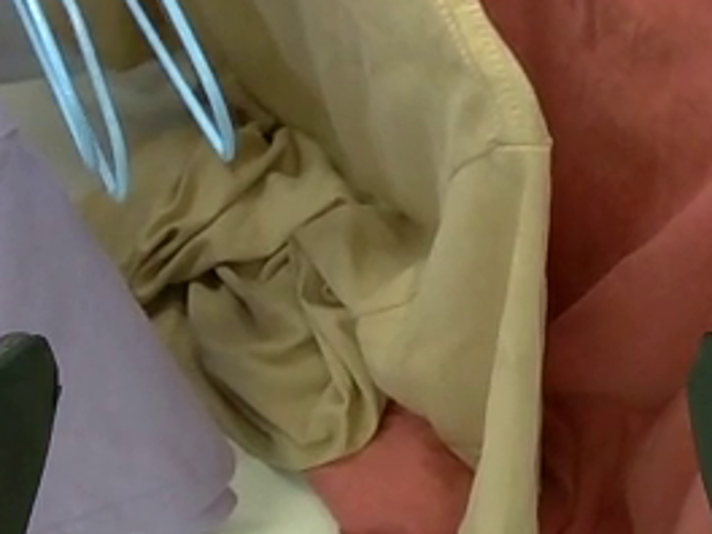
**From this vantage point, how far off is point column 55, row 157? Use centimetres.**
~69.6 centimetres

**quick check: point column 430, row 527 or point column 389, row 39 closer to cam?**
point column 389, row 39

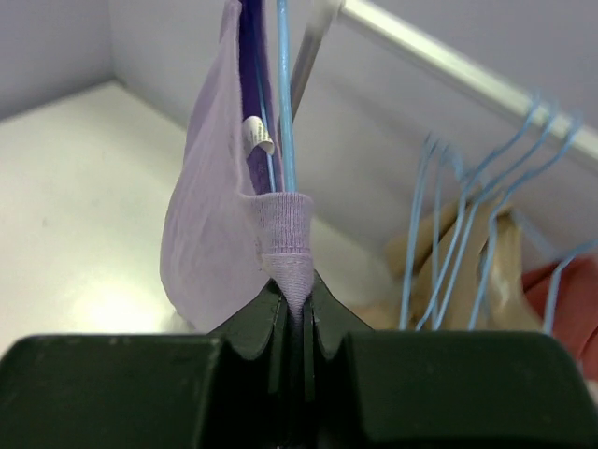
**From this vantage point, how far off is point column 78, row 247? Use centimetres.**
~61.1 centimetres

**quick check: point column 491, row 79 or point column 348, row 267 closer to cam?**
point column 491, row 79

